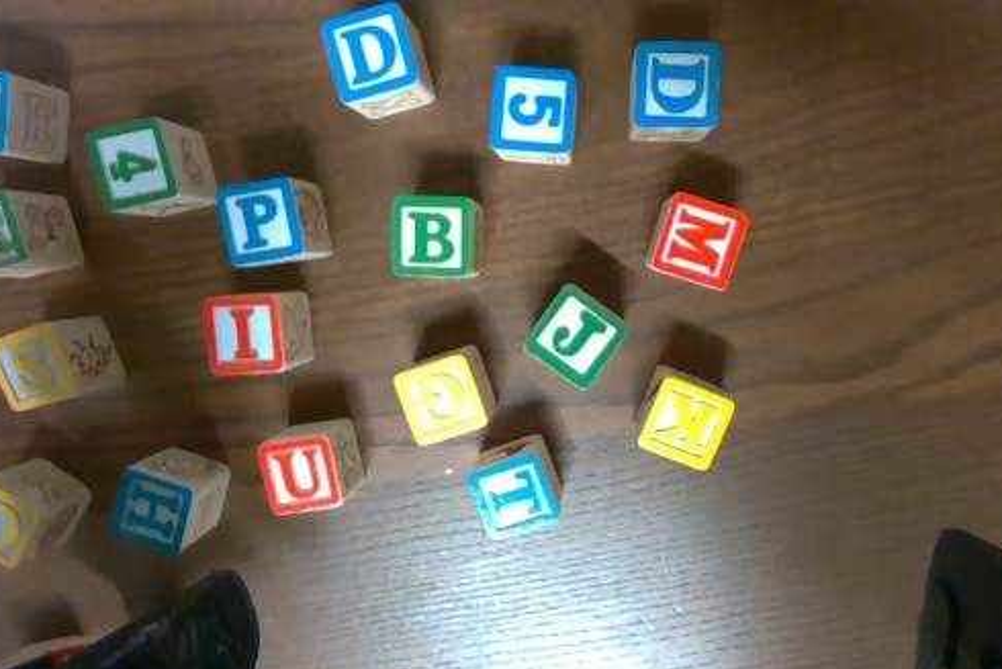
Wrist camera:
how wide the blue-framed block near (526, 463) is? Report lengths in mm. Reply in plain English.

It measures about 30 millimeters.

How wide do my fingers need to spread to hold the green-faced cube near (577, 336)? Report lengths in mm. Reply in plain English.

Maybe 31 millimeters.

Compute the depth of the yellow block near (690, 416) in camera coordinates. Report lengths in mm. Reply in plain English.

259 millimeters, roughly.

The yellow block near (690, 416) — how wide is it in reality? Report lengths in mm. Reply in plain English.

Somewhere near 31 millimeters.

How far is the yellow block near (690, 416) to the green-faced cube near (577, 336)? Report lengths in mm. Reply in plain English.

Around 54 millimeters, point to point.

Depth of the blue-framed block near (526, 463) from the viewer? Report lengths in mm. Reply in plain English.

I'd say 264 millimeters.

